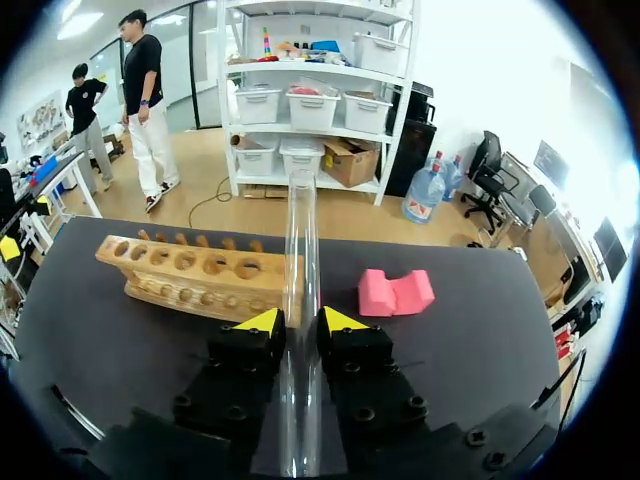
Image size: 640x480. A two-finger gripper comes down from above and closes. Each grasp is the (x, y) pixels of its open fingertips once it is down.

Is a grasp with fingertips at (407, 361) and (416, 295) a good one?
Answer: No

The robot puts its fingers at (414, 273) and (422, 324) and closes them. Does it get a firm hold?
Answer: Yes

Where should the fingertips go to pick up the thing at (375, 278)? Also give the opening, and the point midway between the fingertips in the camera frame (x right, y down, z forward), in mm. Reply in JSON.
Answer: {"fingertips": [[387, 277], [395, 322]], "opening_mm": 62, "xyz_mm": [102, 80, 232]}

